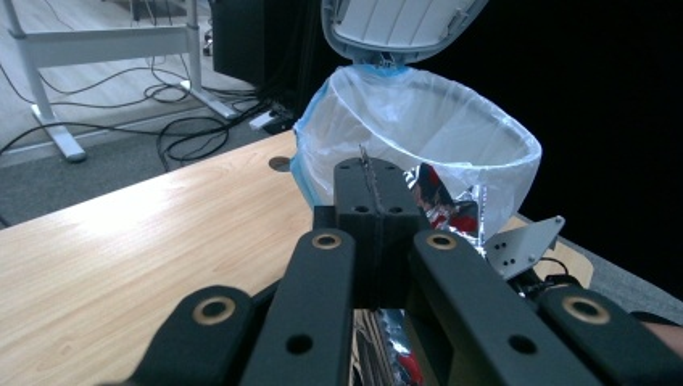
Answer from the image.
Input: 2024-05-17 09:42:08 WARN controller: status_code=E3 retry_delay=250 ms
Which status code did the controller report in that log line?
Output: E3
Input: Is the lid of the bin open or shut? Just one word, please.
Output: Open
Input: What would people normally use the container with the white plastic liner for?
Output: Collecting rubbish
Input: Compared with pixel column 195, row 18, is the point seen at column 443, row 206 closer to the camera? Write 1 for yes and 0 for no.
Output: 1
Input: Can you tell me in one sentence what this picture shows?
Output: A black robotic gripper is holding a shiny, crinkled silver and red item near a lined bin, with a wooden table beneath and cables on the floor behind.
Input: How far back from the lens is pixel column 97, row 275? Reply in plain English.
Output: The image puts pixel column 97, row 275 at a depth of 39.6cm.
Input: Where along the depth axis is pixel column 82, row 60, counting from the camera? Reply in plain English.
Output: The camera depth at pixel column 82, row 60 is 157.1cm.
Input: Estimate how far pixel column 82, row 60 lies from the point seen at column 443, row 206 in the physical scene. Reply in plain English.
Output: The distance of the point seen at column 443, row 206 from pixel column 82, row 60 is about 196.0cm.
